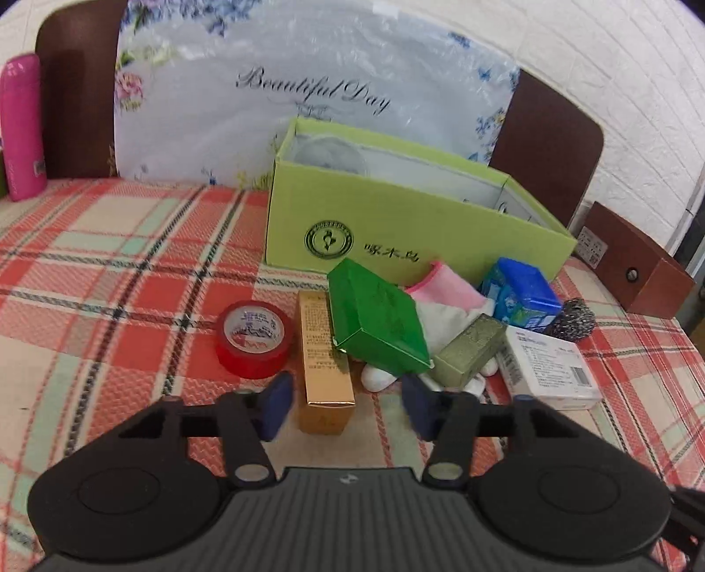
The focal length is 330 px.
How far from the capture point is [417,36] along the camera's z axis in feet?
0.894

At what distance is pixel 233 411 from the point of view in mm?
86

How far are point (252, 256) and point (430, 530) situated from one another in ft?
0.805

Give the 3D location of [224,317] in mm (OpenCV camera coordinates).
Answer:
(-73, 12, 184)

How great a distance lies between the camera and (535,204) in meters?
0.315

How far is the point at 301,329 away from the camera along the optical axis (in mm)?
180

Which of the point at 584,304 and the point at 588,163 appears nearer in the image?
the point at 584,304

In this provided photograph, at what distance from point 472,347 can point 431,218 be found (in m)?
0.099

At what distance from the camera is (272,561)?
0.037 meters

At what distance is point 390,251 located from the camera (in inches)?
9.90

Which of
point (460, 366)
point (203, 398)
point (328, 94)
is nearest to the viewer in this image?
point (203, 398)

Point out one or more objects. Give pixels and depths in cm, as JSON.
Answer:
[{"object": "open lime-green box", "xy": [396, 220], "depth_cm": 23.3}]

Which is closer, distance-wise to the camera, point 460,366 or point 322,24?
point 460,366

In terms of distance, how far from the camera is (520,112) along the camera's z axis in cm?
33.8

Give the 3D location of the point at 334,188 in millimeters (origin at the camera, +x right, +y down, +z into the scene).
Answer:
(-9, -74, 213)

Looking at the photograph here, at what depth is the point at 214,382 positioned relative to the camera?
170 millimetres

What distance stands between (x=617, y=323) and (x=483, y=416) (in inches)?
17.03

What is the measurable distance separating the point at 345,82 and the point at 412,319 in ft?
0.892
